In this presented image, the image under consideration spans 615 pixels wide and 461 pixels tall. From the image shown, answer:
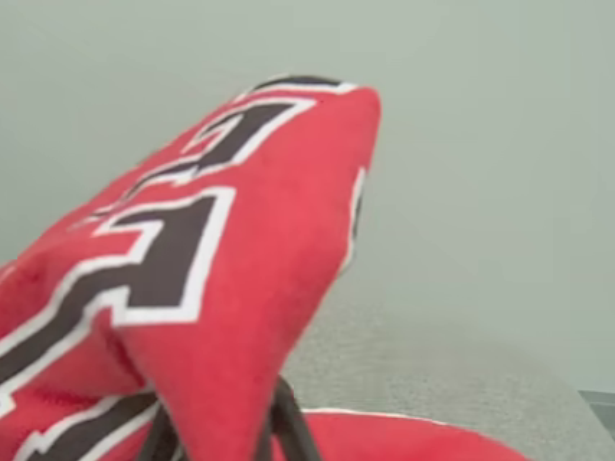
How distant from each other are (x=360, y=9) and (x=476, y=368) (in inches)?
12.77

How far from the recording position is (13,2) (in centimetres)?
53.9

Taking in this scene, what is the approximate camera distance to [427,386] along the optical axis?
1.143 ft

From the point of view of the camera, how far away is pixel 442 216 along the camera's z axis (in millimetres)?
703

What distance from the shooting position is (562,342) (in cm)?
81.5

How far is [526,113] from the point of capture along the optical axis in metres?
0.66

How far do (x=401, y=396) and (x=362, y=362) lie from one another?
27 mm

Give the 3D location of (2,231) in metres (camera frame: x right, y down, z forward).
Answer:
(-0.287, -0.001, 0.641)

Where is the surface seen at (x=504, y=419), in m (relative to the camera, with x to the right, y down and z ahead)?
(0.092, 0.090, 0.342)

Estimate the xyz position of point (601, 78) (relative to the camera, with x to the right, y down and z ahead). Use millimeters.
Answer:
(239, -122, 651)

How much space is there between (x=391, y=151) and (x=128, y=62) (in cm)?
23.8

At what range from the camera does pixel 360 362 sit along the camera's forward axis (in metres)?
0.35

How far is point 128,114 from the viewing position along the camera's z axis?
60.0 cm

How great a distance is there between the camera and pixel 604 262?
76.1cm

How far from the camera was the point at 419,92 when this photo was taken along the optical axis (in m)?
0.63

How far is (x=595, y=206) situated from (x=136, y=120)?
17.17 inches
